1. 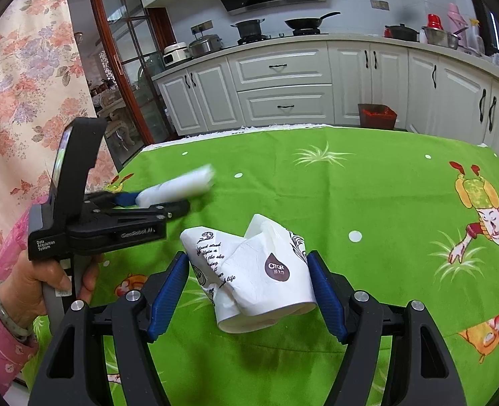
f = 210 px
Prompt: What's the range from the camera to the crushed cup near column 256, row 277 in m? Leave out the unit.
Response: 0.088

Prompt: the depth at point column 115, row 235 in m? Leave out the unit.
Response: 0.129

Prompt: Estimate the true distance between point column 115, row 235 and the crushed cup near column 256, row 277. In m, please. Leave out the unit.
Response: 0.111

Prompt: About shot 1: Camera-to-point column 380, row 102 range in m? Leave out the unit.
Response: 1.124

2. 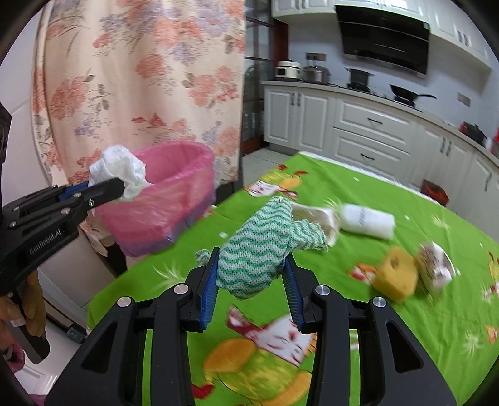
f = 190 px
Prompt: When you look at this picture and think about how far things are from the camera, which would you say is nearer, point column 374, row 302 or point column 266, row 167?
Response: point column 374, row 302

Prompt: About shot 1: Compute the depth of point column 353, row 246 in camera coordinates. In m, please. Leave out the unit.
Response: 0.151

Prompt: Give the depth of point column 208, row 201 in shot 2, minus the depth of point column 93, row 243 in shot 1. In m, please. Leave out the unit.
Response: 0.215

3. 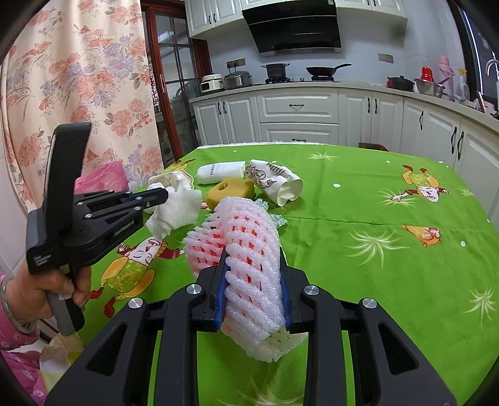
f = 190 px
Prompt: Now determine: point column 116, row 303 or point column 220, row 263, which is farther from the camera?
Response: point column 116, row 303

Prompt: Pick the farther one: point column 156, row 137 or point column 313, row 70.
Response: point column 313, row 70

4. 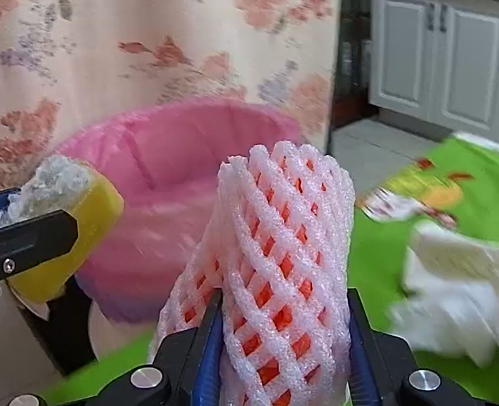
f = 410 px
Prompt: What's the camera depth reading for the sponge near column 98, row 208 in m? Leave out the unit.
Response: 0.167

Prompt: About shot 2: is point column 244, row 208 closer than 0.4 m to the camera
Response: yes

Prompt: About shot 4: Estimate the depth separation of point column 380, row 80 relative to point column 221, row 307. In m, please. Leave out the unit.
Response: 1.855

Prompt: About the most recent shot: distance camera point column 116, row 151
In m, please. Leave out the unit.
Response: 0.447

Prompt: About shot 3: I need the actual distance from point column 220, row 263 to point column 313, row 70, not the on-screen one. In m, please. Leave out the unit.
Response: 1.923

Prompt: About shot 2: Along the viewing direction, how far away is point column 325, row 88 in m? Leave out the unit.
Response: 1.332

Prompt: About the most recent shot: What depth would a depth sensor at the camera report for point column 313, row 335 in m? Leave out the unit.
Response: 0.098

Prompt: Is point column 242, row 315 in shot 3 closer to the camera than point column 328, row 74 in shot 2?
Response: yes

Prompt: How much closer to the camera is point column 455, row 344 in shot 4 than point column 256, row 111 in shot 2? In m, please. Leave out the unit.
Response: 1.868

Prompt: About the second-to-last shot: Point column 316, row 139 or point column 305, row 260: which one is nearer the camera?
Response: point column 305, row 260

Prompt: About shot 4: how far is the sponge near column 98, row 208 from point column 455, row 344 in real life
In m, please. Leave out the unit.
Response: 0.205

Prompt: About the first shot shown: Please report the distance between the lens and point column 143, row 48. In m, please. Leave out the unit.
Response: 1.487

